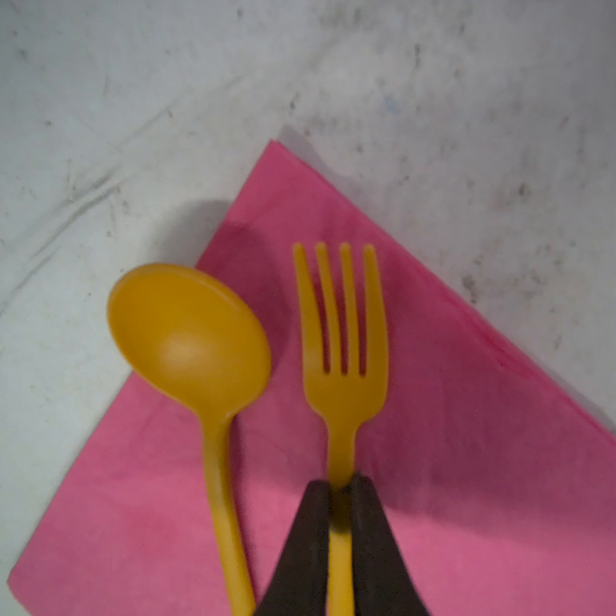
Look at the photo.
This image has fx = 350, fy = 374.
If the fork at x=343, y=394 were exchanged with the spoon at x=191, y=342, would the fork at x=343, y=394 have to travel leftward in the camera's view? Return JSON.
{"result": "yes"}
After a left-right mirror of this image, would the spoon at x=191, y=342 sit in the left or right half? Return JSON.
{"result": "right"}
